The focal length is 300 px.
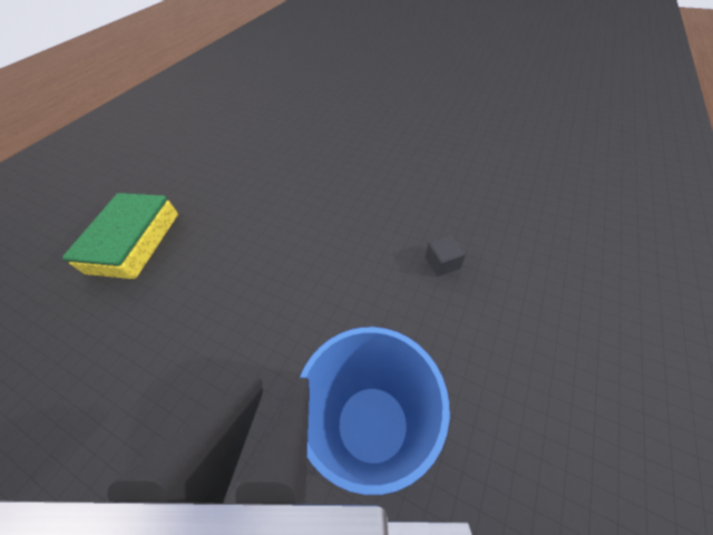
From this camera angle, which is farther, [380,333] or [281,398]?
[281,398]

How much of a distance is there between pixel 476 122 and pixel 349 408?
1.302ft

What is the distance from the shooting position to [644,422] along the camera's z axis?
0.661ft

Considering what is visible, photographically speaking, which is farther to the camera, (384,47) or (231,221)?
(384,47)

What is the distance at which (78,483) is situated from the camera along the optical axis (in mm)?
200

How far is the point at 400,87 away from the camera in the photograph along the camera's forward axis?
0.48 metres

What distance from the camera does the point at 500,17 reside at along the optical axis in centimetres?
63.2

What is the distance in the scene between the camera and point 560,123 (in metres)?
0.40

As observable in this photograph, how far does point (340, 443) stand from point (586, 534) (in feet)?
0.48

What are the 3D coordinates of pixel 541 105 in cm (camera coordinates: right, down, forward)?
(26.2, -22.9, 43.0)

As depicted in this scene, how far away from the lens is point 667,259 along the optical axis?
27.3cm

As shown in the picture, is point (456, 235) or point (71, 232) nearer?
point (456, 235)

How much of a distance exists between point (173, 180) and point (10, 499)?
1.040 feet

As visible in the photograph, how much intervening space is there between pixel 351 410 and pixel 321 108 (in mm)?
422

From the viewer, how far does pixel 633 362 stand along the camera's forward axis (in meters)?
0.22

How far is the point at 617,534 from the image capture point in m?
0.17

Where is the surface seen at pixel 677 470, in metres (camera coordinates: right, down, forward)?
(0.196, 0.124, 0.186)
